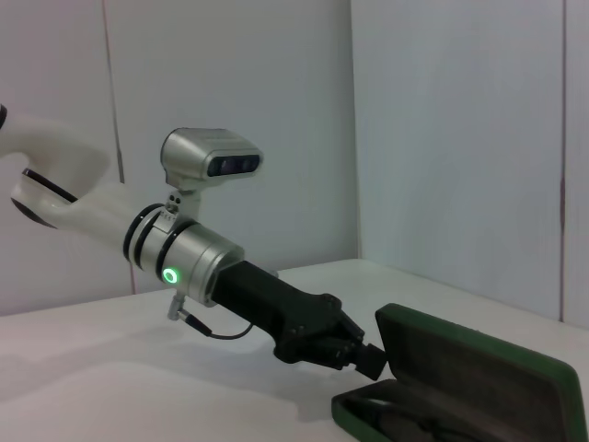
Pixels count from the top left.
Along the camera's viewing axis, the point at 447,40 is 693 mm out.
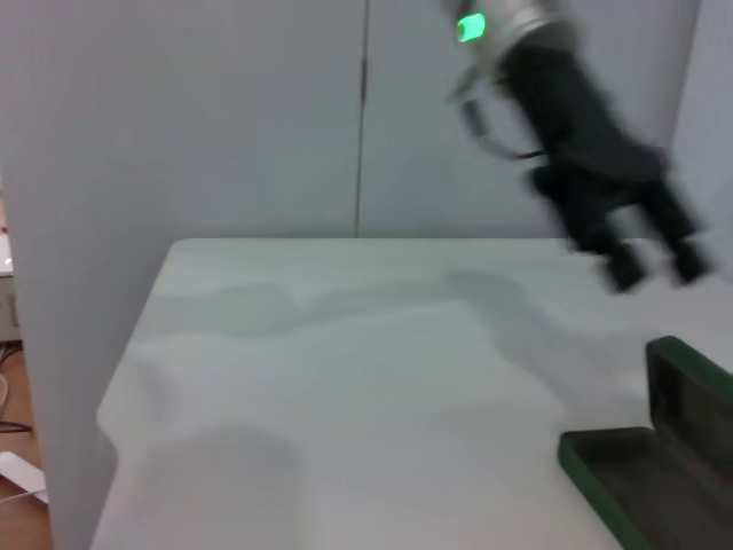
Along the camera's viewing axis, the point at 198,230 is 829 mm out.
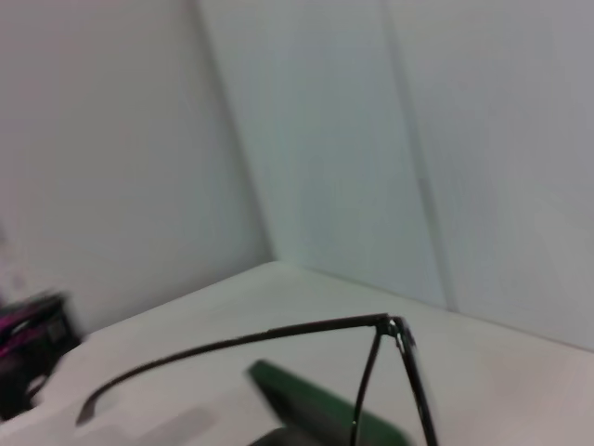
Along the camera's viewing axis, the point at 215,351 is 686 mm out.
